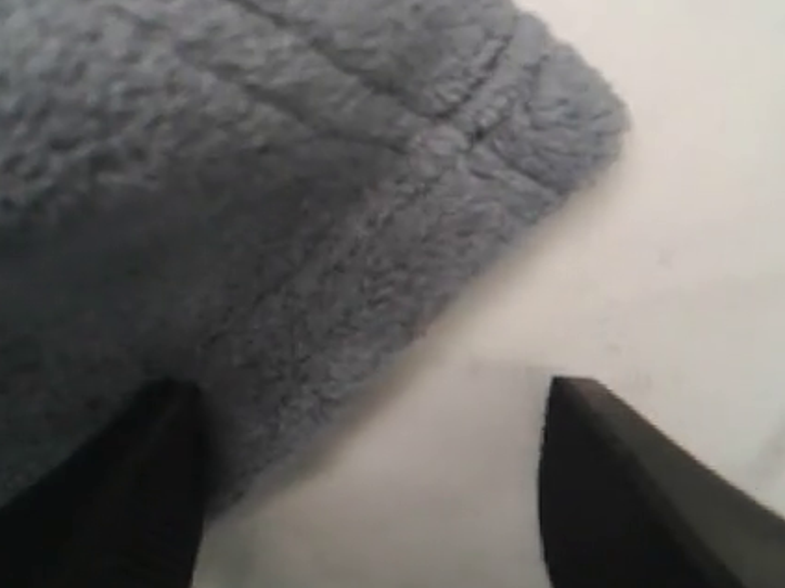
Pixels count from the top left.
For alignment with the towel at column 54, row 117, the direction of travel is left.
